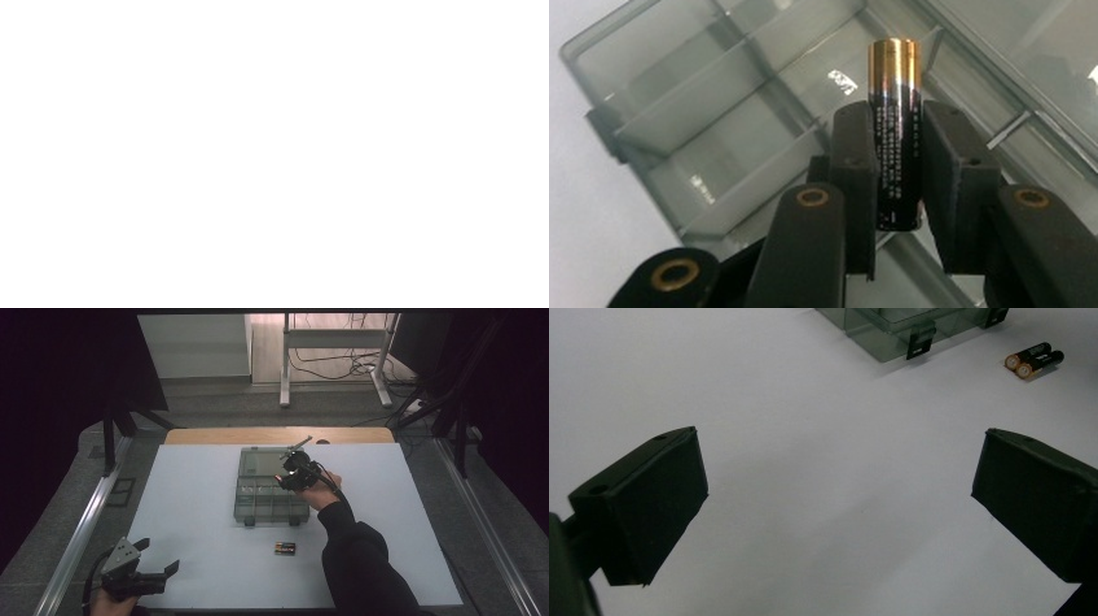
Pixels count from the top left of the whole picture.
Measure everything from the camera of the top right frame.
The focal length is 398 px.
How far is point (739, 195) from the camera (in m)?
0.150
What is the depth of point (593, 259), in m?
0.178
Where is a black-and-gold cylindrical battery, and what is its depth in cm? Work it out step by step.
Location: (892, 139)
Endpoints: (894, 39), (894, 230)
Apparent span = 230 - 39 = 191 px
Real span ~ 5.2 cm
Depth = focal length * real span / apparent span = 398 * 5.2 / 191 = 10.8 cm
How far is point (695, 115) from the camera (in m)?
0.179
